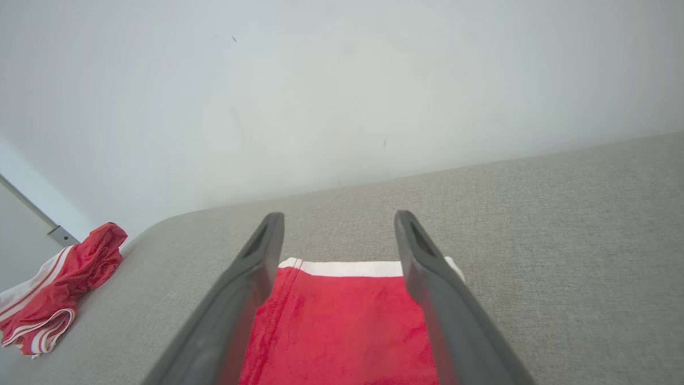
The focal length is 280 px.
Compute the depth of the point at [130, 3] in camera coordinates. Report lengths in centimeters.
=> 50.1 centimeters.
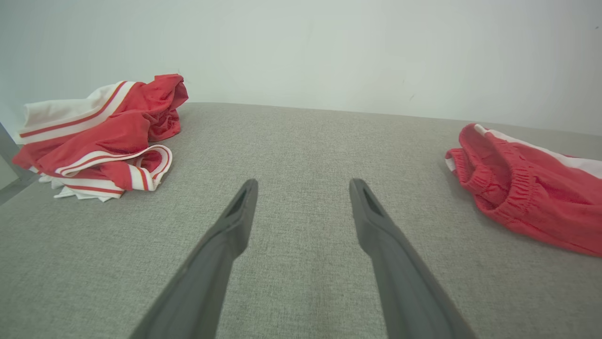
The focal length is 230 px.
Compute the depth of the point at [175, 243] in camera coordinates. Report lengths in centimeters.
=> 19.8 centimeters.
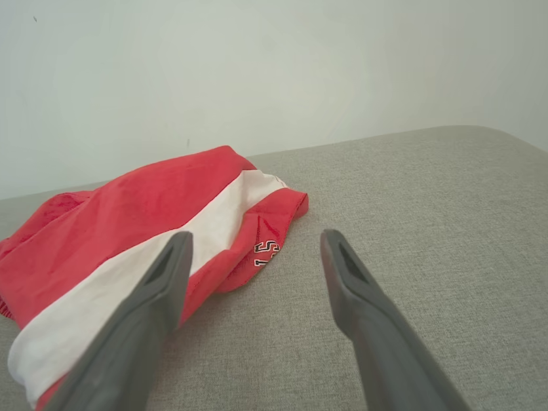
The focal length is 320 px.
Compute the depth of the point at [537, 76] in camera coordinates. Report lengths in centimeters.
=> 59.0 centimeters.
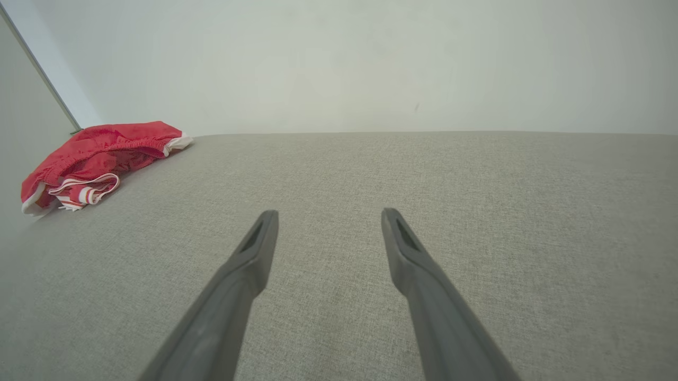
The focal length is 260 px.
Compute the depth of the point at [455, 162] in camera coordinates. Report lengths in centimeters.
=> 30.0 centimeters.
